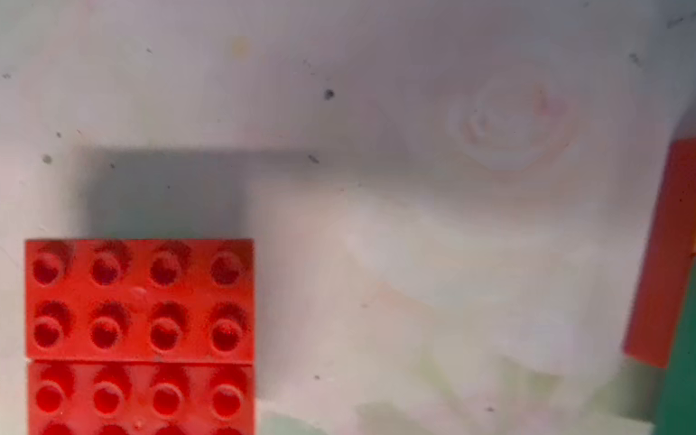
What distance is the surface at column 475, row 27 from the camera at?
8.5 inches
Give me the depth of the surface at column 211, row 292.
6.4 inches
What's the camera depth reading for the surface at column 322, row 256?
8.2 inches
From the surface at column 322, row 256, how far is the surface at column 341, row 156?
1.2 inches
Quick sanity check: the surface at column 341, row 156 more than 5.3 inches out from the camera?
yep
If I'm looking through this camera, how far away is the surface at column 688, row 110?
9.1 inches
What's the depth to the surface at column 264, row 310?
8.1 inches
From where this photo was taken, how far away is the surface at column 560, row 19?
8.7 inches
